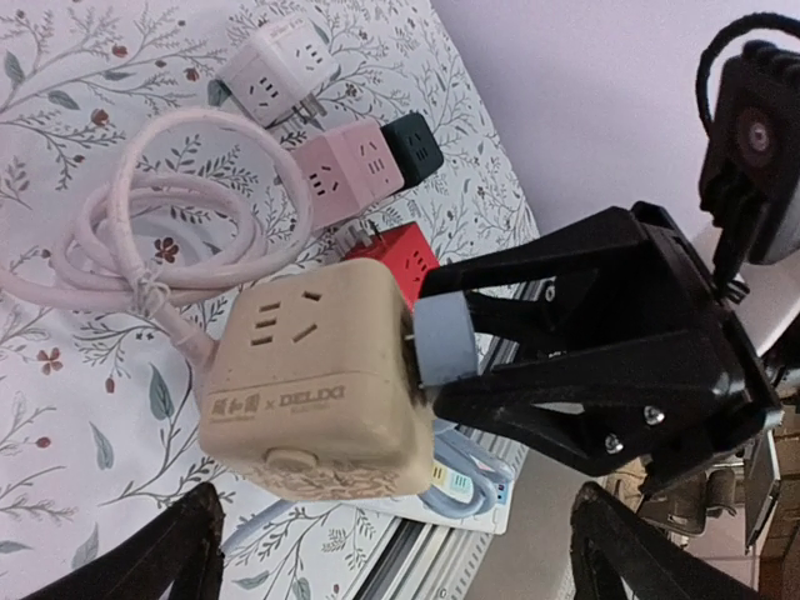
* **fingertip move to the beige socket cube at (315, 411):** Left 19 millimetres, then up 23 millimetres, then forward 12 millimetres
